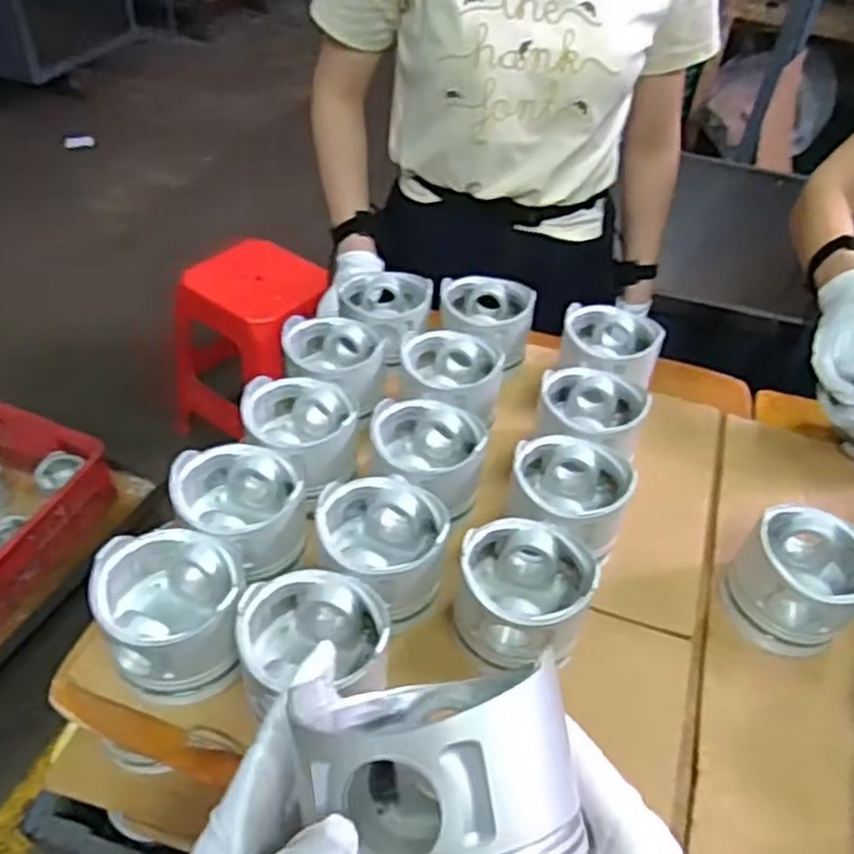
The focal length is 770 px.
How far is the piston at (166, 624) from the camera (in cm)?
57.6
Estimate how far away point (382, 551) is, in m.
0.590
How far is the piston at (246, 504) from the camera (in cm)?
64.3
